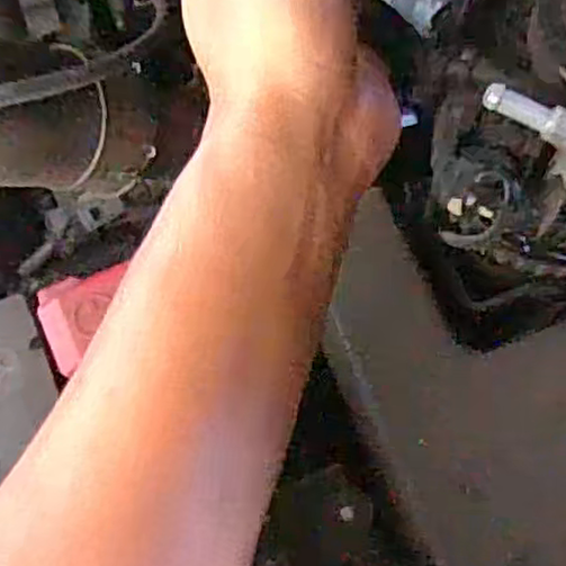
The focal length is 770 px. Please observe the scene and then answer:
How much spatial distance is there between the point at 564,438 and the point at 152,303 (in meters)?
0.193

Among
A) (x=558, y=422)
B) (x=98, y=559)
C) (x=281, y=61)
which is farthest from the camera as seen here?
(x=558, y=422)

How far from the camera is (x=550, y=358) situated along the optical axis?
1.067 feet

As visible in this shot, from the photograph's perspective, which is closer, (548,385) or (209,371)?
(209,371)

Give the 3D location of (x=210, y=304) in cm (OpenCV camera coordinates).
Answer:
(-2.1, 0.7, 23.0)

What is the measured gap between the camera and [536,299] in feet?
1.076

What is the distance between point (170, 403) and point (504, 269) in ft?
0.552

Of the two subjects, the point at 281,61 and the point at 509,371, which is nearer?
the point at 281,61

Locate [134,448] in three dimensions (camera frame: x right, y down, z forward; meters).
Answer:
(-0.042, 0.048, 0.221)

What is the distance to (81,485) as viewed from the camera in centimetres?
21.4

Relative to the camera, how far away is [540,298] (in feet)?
1.077

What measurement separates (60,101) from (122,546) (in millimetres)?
193

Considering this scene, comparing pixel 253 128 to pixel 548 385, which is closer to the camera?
pixel 253 128

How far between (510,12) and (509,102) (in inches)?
1.88

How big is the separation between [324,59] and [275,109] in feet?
0.073

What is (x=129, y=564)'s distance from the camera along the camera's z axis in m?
0.218

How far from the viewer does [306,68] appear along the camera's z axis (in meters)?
0.235

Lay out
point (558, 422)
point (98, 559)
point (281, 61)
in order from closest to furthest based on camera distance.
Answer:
point (98, 559)
point (281, 61)
point (558, 422)

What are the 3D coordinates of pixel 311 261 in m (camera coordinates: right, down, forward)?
(0.009, -0.007, 0.245)

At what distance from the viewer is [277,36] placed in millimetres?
239

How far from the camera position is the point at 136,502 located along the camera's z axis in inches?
8.66

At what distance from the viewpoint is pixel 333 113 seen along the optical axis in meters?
0.243
